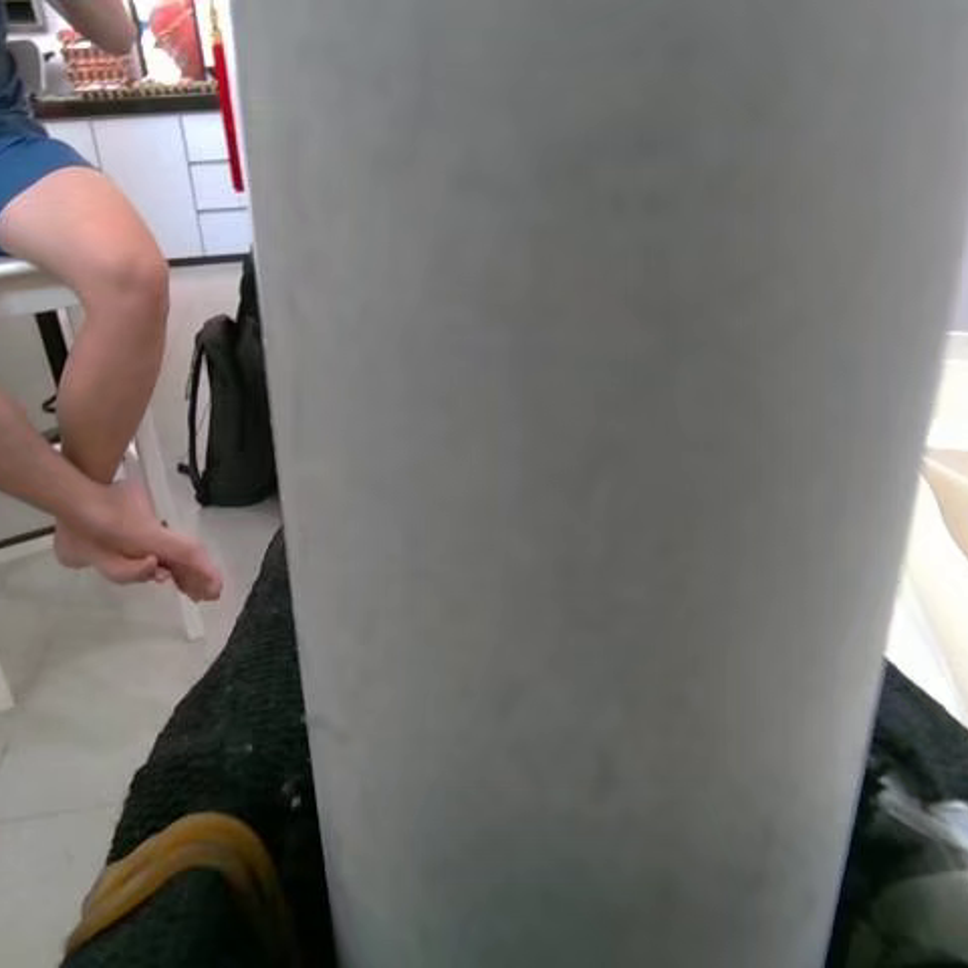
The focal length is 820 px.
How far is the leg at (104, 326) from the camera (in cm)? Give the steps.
Actual size: about 29.5 cm
Edge pixels: (54, 172), (136, 425)
Apparent size = sqrt((136 - 54)^2 + (425 - 172)^2) = 266 px
Depth = focal length * actual size / apparent size = 820 * 29.5 / 266 = 90.9 cm
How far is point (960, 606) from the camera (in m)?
0.28
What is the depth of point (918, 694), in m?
0.07
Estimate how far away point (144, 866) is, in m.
0.06
